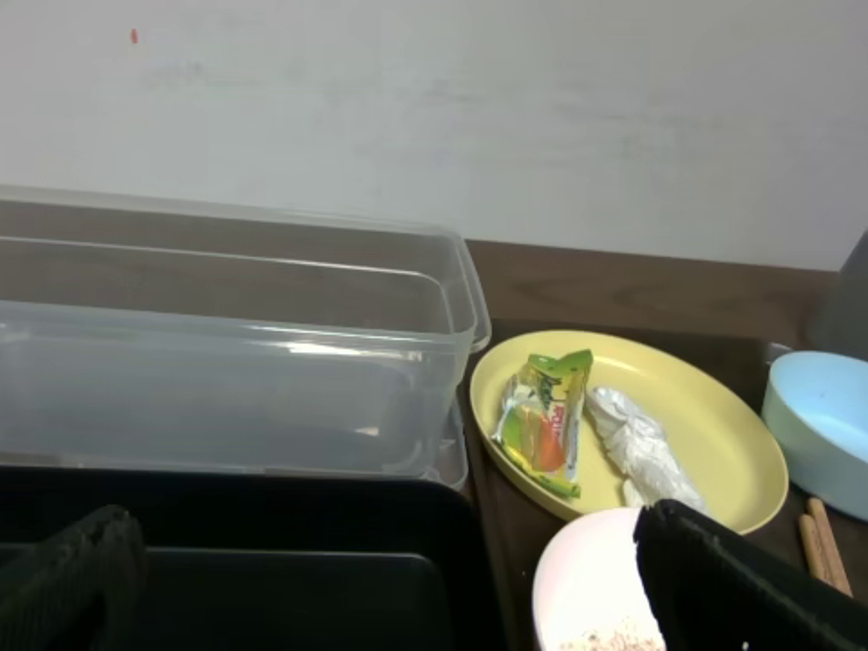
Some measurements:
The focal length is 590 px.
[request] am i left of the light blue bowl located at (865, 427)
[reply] yes
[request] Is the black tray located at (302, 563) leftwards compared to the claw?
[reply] yes
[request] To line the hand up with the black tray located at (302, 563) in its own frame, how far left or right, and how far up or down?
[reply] To center the black tray located at (302, 563) on the tool axis, the gripper moves 3.8 centimeters left and 14.7 centimeters down.
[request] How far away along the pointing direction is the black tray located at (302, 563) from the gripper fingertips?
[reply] 12.6 centimeters or so.
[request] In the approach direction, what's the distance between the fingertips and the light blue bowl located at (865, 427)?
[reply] The light blue bowl located at (865, 427) is 24.5 centimeters ahead.
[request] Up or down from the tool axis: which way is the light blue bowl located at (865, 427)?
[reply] In the tool frame, pointing straight at the light blue bowl located at (865, 427) requires the gripper to move down.
